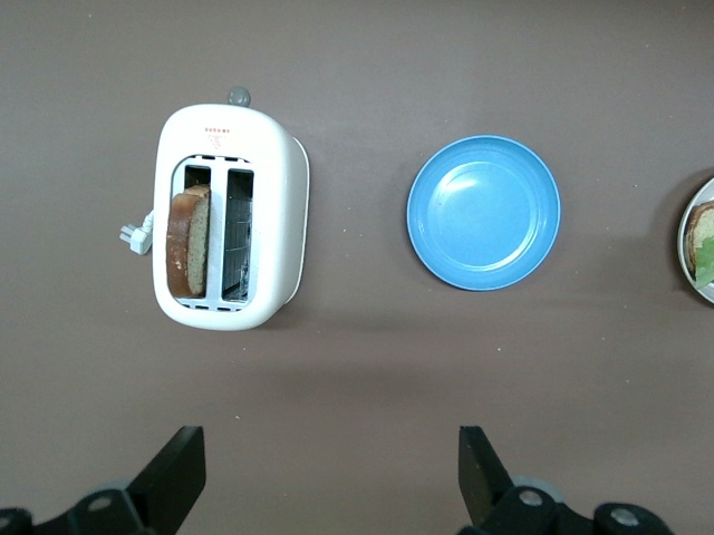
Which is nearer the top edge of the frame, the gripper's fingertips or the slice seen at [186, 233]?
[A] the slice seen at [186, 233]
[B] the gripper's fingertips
[A] the slice seen at [186, 233]
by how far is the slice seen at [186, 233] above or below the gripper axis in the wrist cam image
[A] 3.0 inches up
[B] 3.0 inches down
[A] 3.0 inches up
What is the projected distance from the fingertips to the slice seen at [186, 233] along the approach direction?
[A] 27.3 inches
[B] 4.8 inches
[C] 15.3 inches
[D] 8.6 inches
[D] 8.6 inches
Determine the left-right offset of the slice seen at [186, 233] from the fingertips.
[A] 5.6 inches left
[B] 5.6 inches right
[A] 5.6 inches left
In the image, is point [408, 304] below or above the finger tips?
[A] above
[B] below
[A] above
